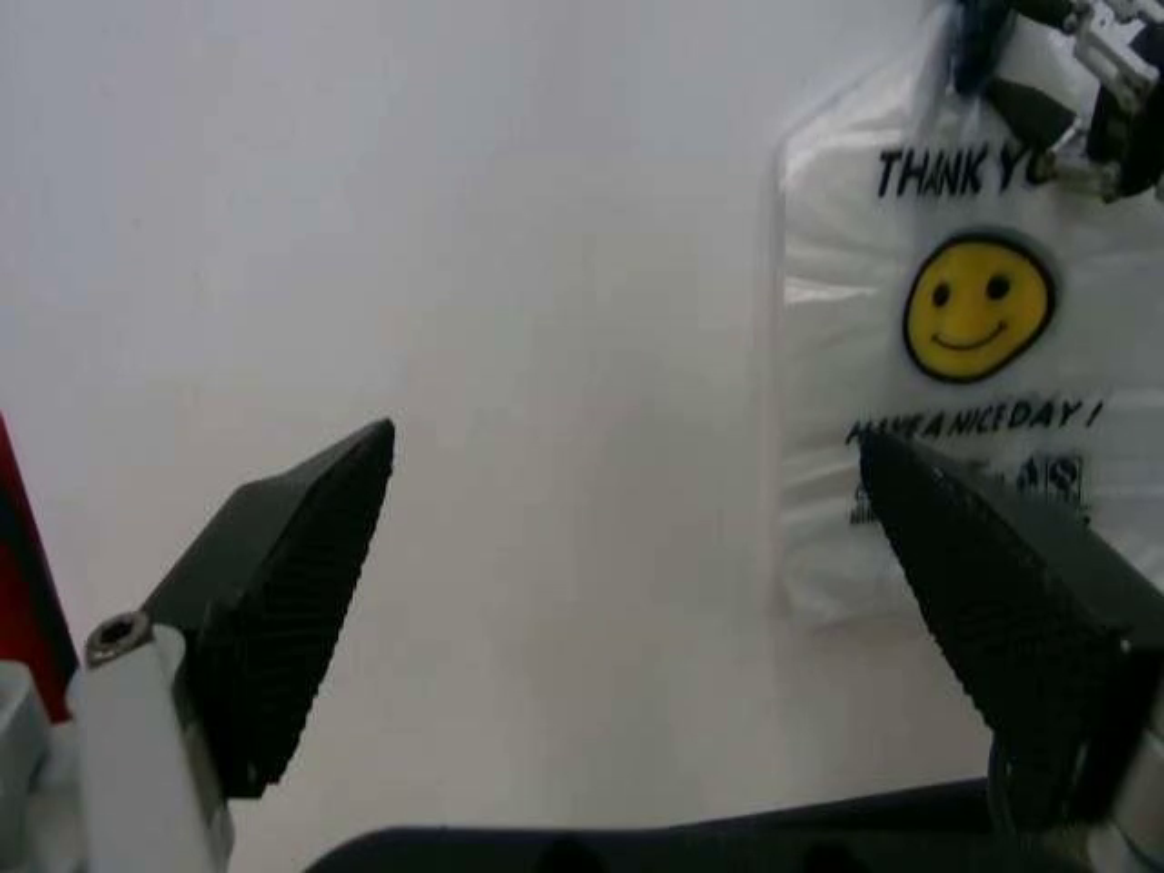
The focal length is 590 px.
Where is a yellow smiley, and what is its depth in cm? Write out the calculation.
Pixel: (979, 308)
Edges: (926, 260), (1019, 353)
Apparent size = sqrt((1019 - 926)^2 + (353 - 260)^2) = 132 px
Real size ≈ 10.2 cm
Distance = focal length * real size / apparent size = 590 * 10.2 / 132 = 45.6 cm
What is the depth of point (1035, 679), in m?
0.081
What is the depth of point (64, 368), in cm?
47.8
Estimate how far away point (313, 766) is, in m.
0.562
